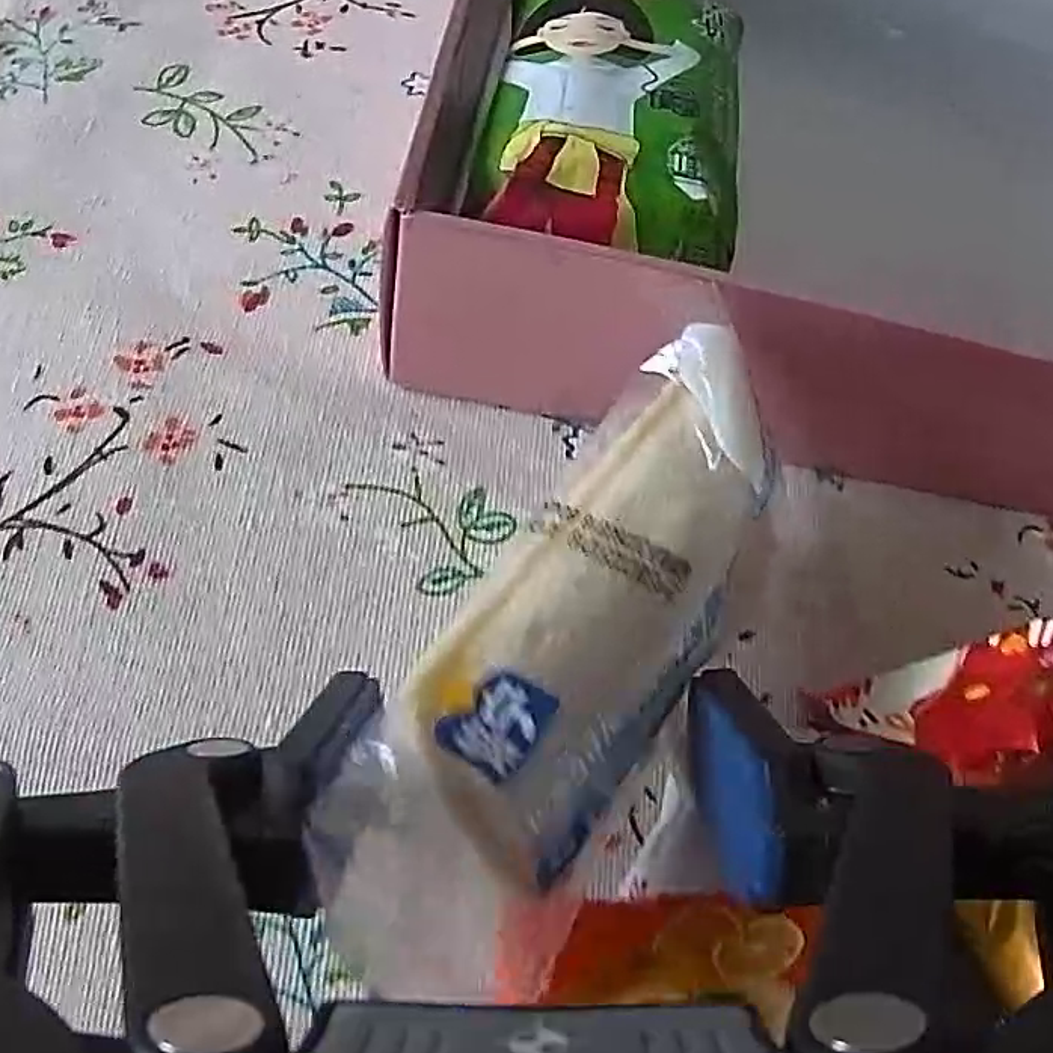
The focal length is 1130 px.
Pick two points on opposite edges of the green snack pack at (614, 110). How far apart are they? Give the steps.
Physical size ≈ 4.8 cm
Edge pixels: (494, 86), (737, 136)
Size in pixels = √((737 − 494)² + (136 − 86)²) = 248 px
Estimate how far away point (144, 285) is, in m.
0.222
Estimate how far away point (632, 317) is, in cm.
19.2
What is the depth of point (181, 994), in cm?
6.2
